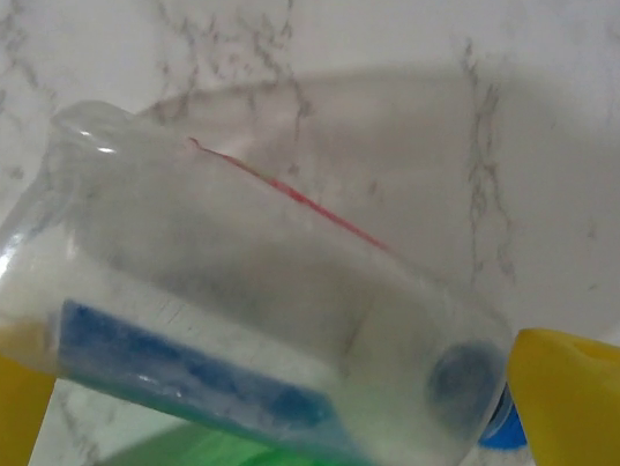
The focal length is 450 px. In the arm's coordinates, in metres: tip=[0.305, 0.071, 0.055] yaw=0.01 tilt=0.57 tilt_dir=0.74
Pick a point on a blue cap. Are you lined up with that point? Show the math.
Blue cap: at (505, 434)
Where the gripper would land: (216, 285)
Offset right in the image ≈ 0.077 m
Offset up in the image ≈ -0.044 m
Image right, in the arm's axes = (cos(yaw), sin(yaw)) = (cos(0.01), sin(0.01)) = (1.000, 0.010)
Image up, in the arm's axes = (-sin(yaw), cos(yaw)) = (-0.010, 1.000)
Move = offset right · image right + offset up · image up = 0.077 · (1.000, 0.010) + (-0.044) · (-0.010, 1.000) = (0.077, -0.043) m
Target = tip + move = (0.305, 0.071) + (0.077, -0.043) = (0.382, 0.028) m
Distance to move = √(0.077² + (-0.043)²) = 0.088 m
Lined up (within 0.02 m)? 0.088 ≥ 0.02, so no
